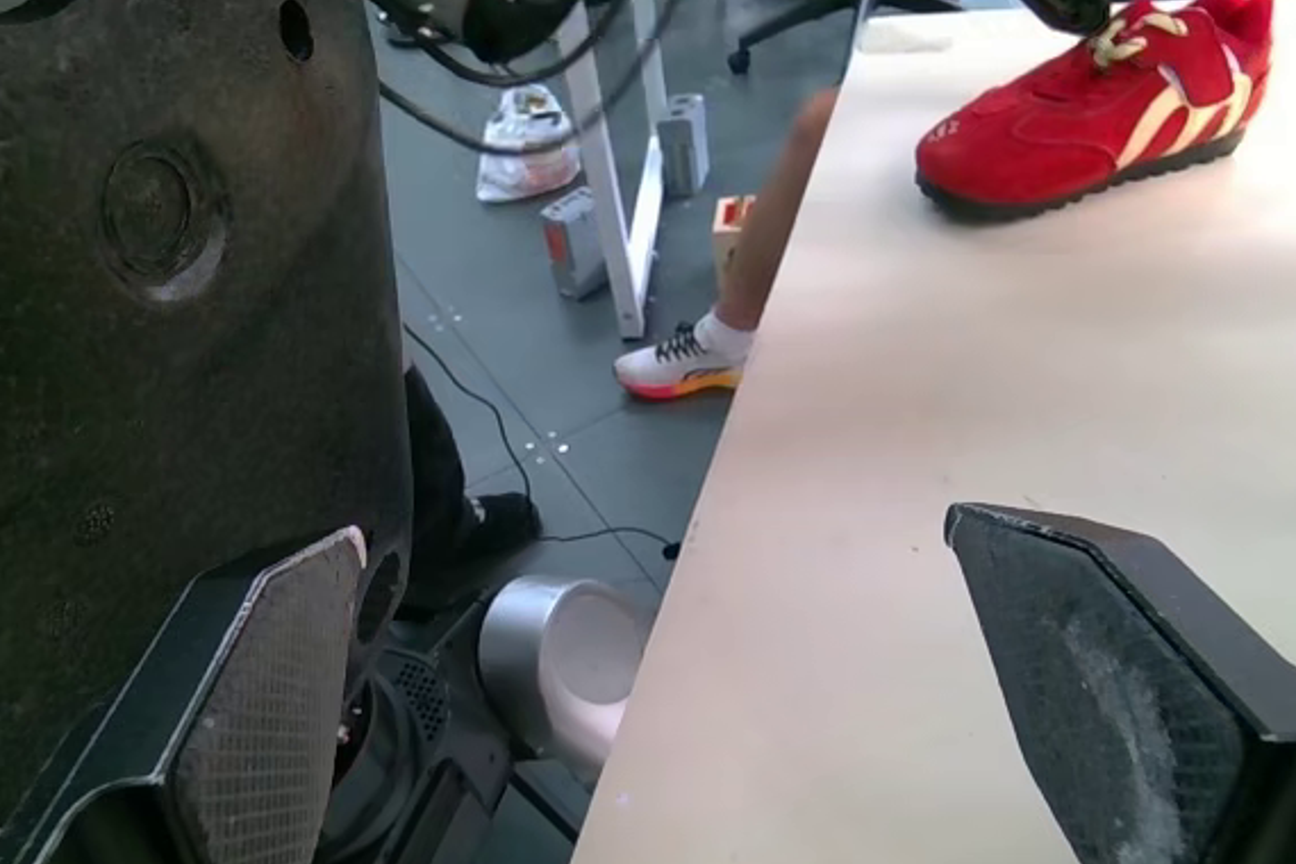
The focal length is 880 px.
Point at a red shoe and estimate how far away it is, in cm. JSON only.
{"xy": [1151, 96], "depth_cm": 37.5}
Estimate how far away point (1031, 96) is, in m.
0.409
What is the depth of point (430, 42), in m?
0.364
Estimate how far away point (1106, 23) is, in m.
0.395
